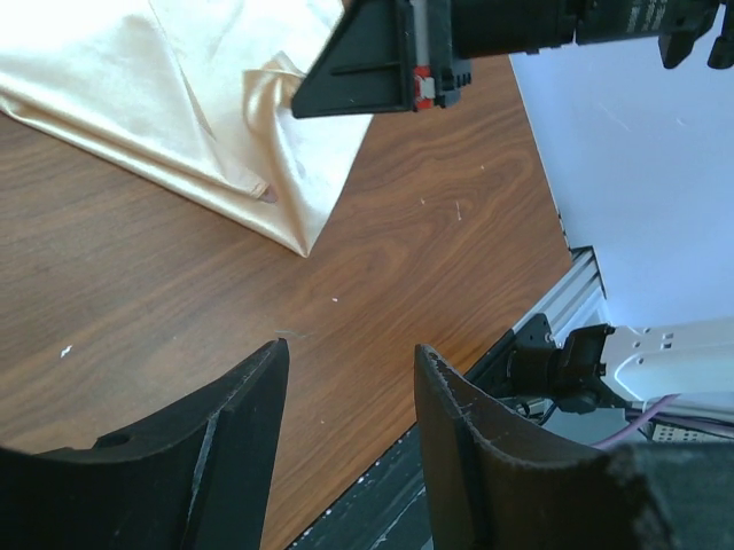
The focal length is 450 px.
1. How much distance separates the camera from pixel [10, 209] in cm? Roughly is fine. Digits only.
27
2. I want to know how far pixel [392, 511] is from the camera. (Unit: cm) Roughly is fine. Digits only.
44
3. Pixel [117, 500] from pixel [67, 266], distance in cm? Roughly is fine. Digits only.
30
